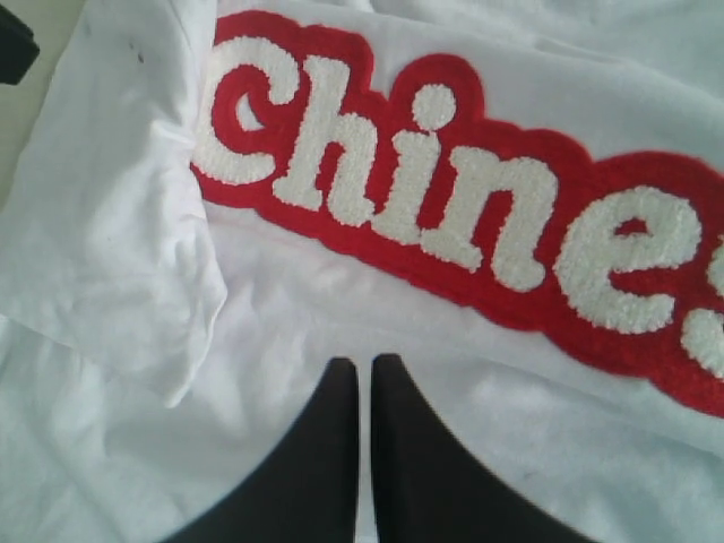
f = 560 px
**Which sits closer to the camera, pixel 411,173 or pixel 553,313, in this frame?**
Looks like pixel 553,313.

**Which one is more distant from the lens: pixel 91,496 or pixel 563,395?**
Looks like pixel 91,496.

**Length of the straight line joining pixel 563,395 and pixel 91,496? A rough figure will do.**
Roughly 0.21 meters in a straight line.

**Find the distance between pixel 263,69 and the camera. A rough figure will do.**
Maybe 0.24 meters.

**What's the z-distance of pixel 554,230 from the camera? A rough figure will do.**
Roughly 0.19 meters from the viewpoint.

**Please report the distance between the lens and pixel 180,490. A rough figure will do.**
I'd estimate 0.24 meters.

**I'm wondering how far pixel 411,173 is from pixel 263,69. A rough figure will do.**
That's roughly 0.08 meters.

